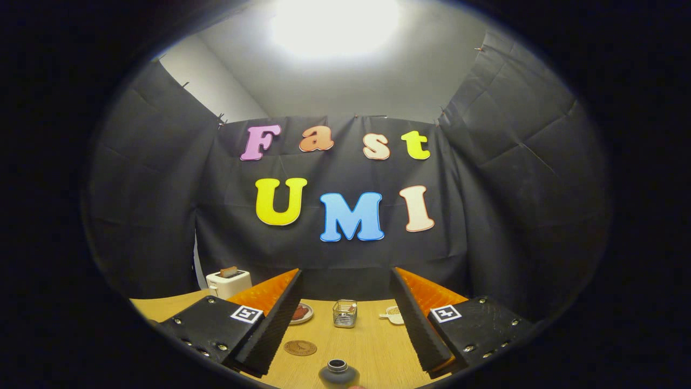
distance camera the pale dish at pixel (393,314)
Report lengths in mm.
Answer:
508 mm.
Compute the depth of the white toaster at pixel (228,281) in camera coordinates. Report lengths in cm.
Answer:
About 50 cm.
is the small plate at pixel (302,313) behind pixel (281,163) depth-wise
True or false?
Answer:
false
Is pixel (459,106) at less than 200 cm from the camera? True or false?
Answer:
true
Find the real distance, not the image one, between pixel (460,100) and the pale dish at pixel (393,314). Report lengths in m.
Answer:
1.29 m or so.
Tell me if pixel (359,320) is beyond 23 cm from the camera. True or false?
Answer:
true
